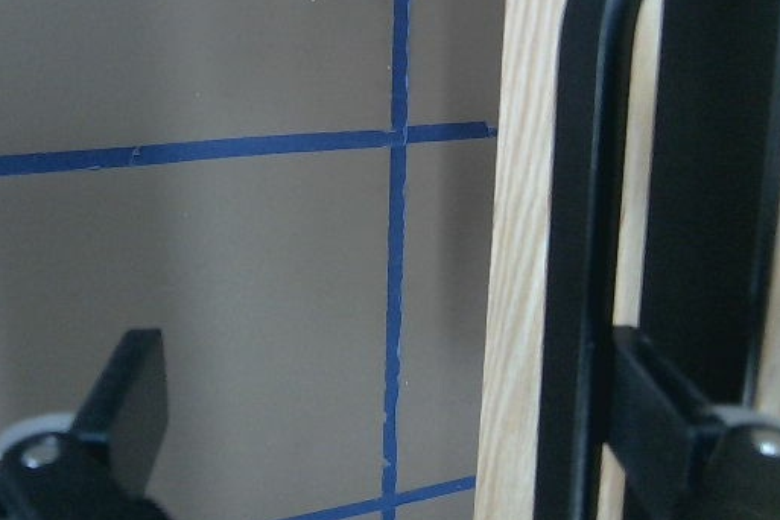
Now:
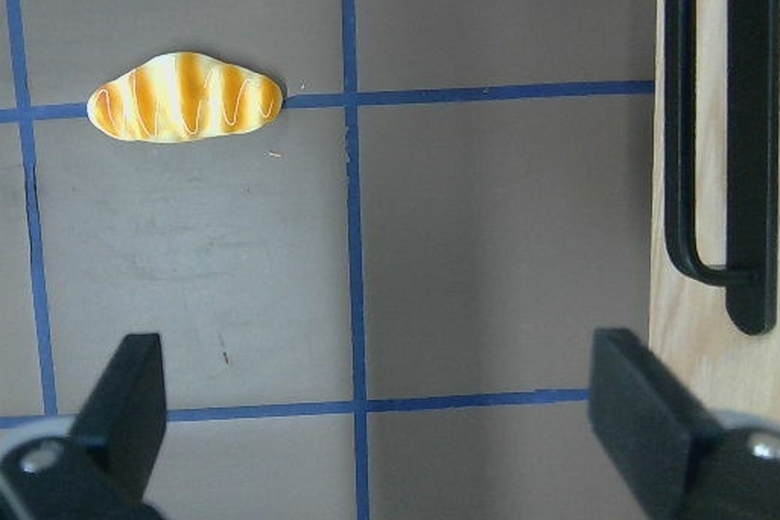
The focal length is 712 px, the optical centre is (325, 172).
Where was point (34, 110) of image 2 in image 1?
out of view
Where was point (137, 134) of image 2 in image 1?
out of view
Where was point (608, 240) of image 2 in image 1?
[318, 339]
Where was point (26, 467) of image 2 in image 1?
on the gripper
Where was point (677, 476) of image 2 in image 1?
on the gripper
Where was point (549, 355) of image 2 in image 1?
[244, 487]
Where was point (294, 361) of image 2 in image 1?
out of view
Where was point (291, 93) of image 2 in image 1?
out of view
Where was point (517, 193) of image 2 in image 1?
[191, 291]
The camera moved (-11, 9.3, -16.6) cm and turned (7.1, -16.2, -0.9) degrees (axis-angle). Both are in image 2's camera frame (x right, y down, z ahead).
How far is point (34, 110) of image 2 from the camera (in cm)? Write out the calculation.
In image 1: out of view, so can't triangulate
Depth by eye ≈ 51.9 cm
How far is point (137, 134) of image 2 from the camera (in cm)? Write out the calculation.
In image 1: out of view, so can't triangulate
Depth by eye ≈ 49.6 cm
